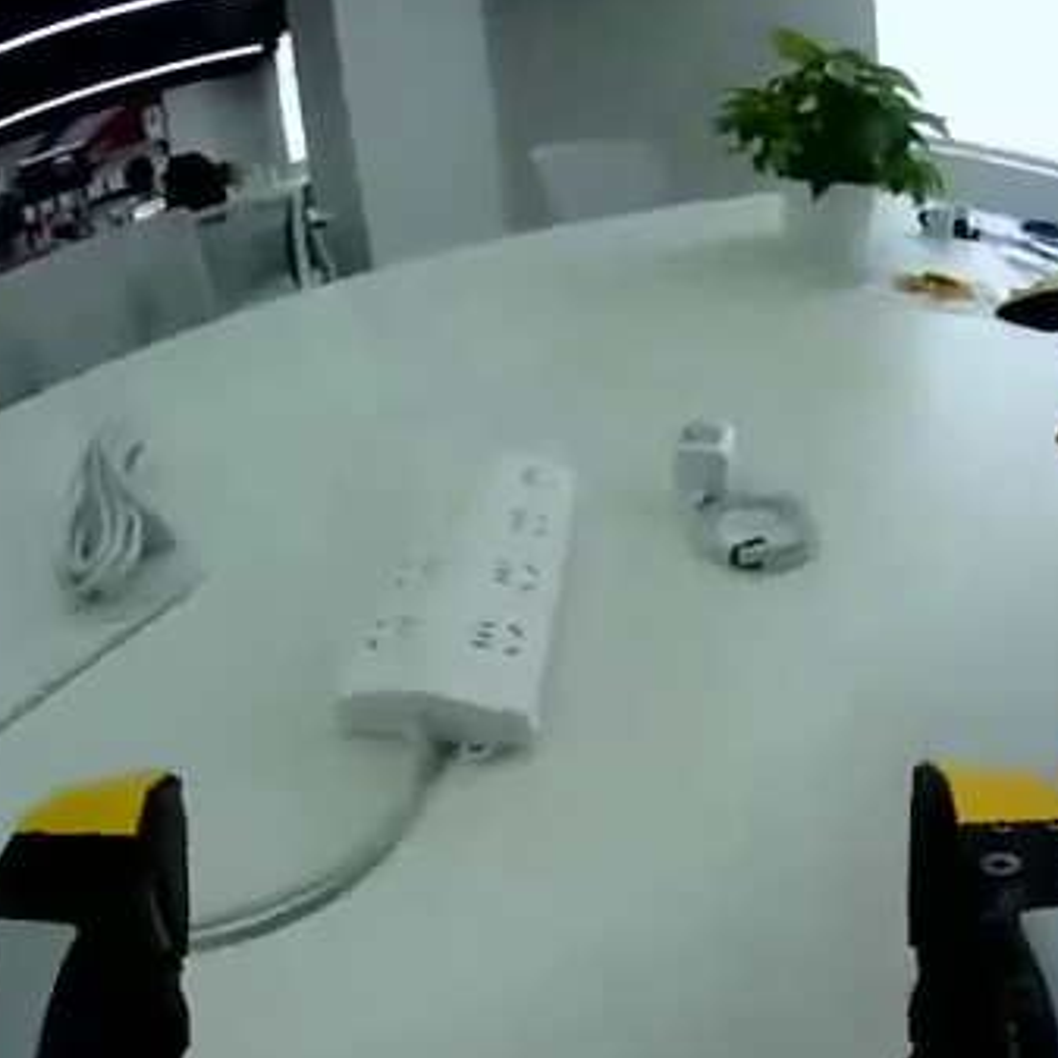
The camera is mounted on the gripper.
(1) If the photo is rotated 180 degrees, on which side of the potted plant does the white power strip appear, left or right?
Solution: right
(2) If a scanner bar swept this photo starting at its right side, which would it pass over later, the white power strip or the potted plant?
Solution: the white power strip
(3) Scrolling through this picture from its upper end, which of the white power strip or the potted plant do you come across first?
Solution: the potted plant
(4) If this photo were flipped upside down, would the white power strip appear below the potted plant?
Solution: no
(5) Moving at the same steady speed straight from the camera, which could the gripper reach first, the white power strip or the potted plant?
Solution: the white power strip
